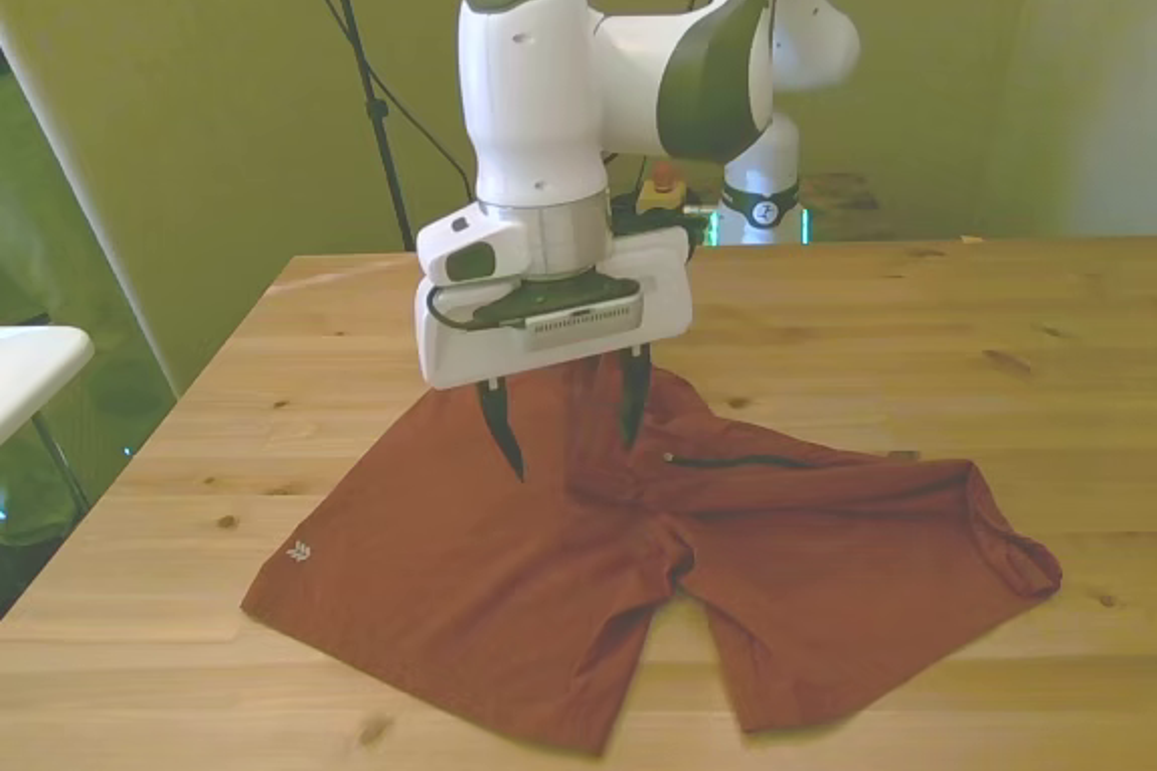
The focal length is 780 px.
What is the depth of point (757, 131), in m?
0.521
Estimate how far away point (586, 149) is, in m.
0.490
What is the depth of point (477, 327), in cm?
52.7
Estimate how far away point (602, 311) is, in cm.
55.7
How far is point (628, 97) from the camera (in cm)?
51.3
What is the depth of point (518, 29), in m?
0.443
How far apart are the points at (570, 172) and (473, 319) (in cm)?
12.2
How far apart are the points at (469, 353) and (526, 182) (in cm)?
12.9
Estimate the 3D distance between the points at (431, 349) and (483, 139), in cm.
14.3
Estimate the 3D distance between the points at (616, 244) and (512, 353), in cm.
10.6
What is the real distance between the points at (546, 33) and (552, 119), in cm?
4.9
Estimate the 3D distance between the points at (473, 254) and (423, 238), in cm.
5.3
